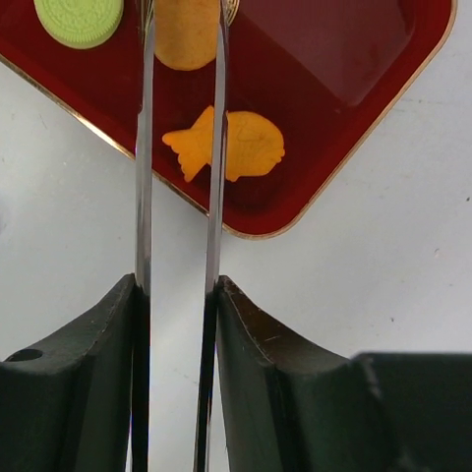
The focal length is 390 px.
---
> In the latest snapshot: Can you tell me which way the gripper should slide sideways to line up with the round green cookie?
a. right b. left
b
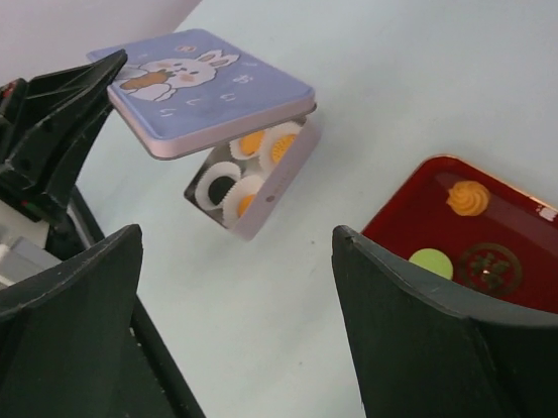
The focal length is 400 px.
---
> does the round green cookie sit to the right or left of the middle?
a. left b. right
b
